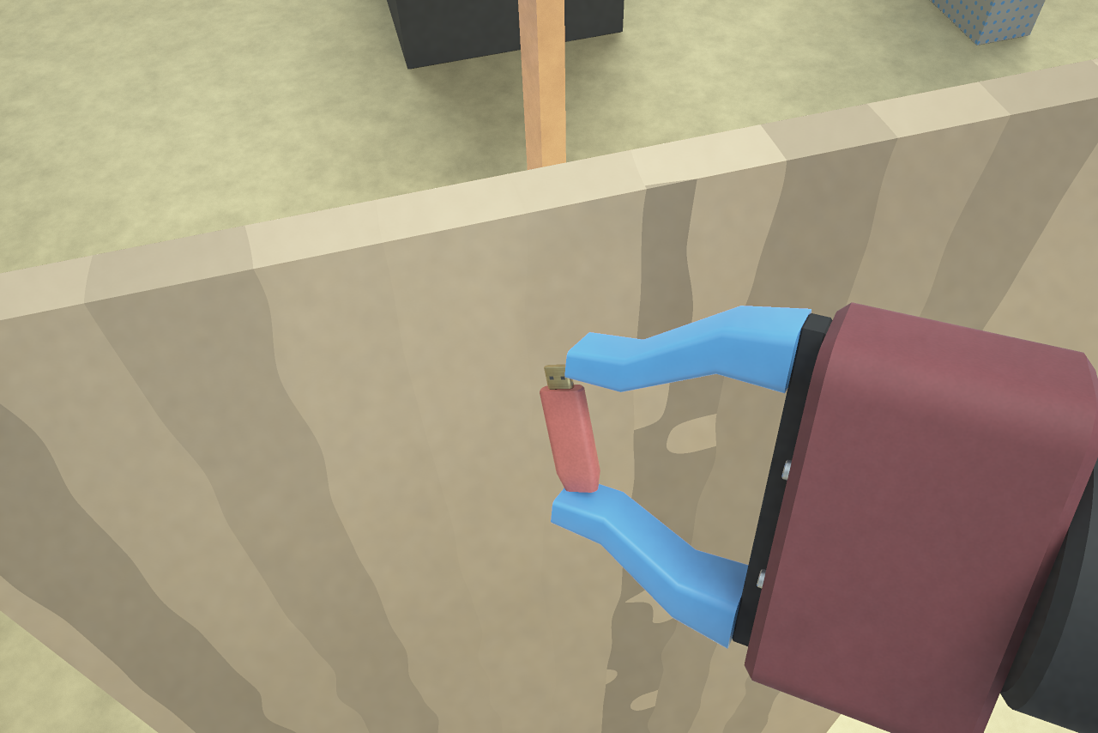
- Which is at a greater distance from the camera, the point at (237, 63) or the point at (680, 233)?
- the point at (237, 63)
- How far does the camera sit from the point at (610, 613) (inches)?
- 21.4 inches
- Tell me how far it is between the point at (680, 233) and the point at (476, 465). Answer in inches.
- 5.5 inches
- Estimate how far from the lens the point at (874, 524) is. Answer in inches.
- 8.1 inches
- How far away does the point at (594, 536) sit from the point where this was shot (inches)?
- 10.2 inches
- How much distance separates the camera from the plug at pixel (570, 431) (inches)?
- 10.1 inches
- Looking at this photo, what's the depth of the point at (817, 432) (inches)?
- 8.0 inches
